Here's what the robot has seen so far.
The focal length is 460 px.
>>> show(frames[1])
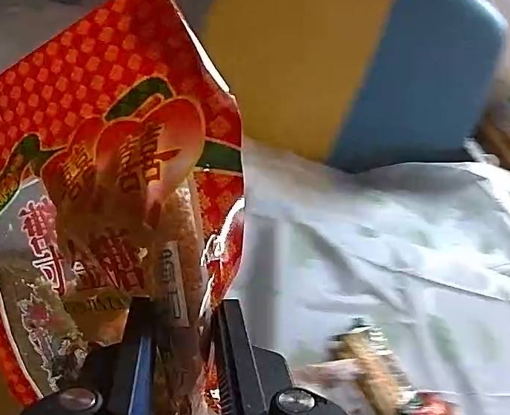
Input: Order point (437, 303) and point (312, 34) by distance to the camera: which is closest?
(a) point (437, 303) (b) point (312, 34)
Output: a
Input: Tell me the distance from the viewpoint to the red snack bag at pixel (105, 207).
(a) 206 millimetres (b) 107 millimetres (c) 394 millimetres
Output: b
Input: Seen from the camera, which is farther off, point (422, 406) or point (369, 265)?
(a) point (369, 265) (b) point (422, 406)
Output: a
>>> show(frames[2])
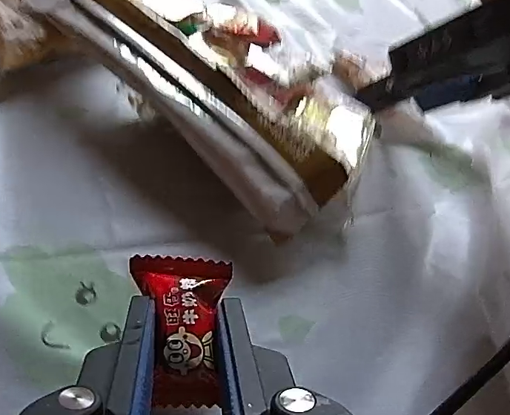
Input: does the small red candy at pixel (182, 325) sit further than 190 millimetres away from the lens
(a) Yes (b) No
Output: b
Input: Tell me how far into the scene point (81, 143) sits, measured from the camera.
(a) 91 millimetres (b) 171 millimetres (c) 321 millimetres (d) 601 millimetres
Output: b
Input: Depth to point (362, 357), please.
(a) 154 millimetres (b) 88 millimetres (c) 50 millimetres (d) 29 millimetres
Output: a
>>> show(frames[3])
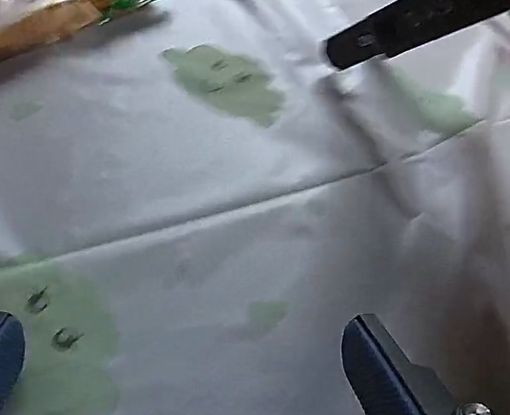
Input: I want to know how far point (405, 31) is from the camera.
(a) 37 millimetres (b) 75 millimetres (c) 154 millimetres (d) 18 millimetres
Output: c
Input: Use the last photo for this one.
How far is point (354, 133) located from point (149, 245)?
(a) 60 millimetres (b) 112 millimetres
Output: b
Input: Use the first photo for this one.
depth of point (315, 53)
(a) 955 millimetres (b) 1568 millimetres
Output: a
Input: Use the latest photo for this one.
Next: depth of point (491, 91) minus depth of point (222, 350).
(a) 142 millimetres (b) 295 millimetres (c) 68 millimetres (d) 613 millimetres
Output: a
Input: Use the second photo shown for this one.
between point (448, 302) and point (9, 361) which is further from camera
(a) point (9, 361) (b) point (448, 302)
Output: b
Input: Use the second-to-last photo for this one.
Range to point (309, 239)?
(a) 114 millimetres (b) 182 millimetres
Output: b
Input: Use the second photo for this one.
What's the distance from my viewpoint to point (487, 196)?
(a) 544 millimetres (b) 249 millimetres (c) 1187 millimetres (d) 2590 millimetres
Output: b
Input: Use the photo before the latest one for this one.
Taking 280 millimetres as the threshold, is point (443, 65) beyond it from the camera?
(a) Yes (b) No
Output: b
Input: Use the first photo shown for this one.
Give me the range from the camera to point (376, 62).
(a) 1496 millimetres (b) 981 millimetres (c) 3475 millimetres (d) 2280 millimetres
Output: b
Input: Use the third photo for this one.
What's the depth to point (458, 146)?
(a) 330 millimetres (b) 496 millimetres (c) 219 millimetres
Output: c
